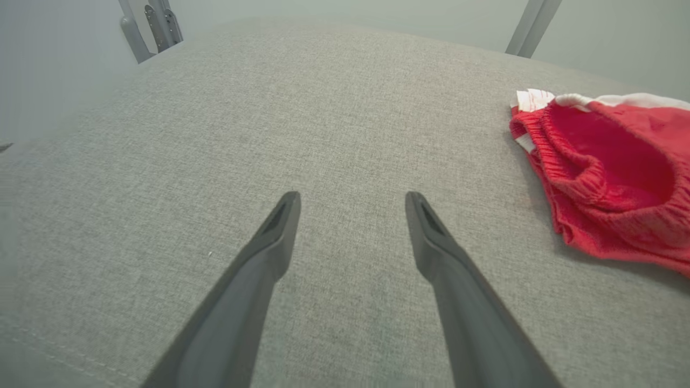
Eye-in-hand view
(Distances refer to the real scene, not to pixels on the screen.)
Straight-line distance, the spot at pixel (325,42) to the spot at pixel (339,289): 31cm.
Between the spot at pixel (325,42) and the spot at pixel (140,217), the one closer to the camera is the spot at pixel (140,217).
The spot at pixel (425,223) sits 9cm from the camera.
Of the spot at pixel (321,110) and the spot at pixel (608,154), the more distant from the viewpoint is the spot at pixel (321,110).
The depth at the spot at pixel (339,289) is 14cm.
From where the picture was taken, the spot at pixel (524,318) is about 13cm away.
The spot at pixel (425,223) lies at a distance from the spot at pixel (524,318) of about 10cm.
